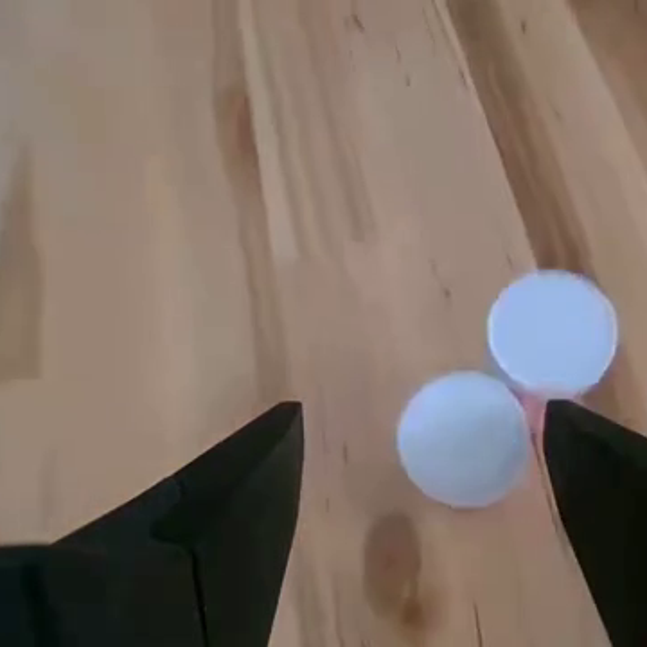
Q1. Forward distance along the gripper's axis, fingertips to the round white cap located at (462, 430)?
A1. about 0.5 centimetres

